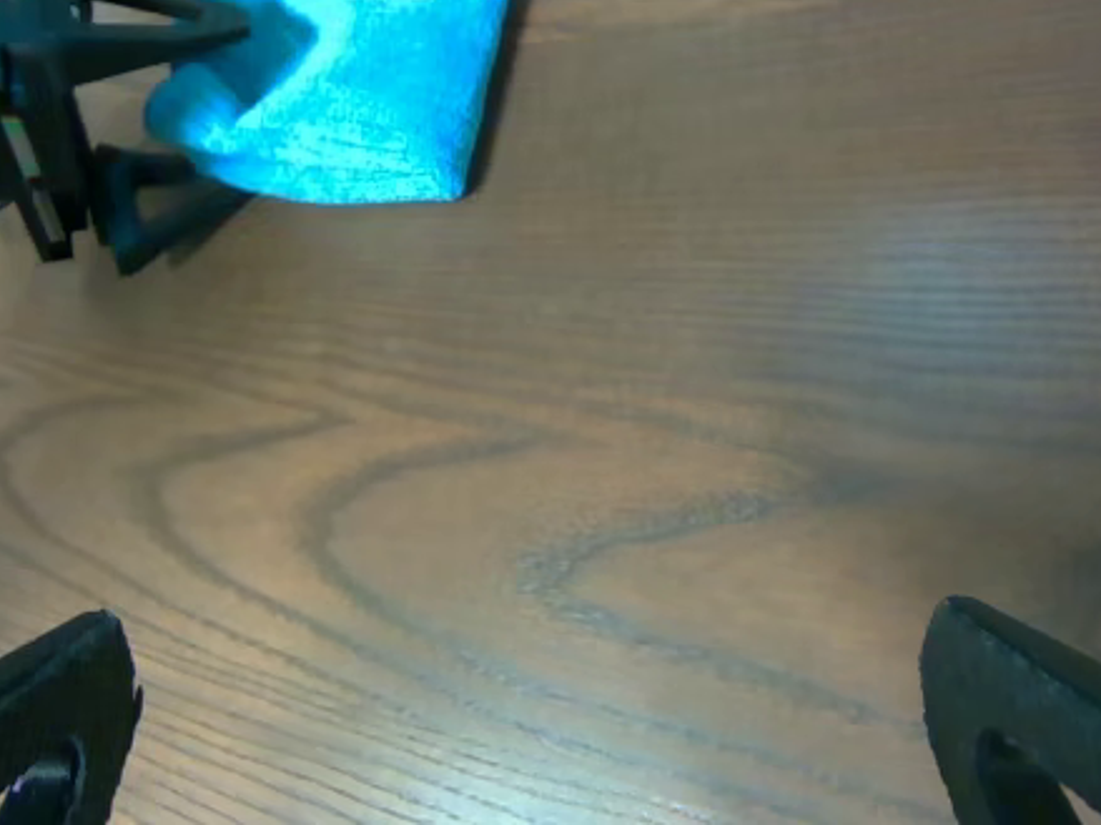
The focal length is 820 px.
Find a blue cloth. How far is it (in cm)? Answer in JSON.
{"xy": [324, 114], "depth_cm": 32.5}
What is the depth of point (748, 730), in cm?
21.9
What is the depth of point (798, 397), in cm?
24.8
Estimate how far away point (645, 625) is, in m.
0.240
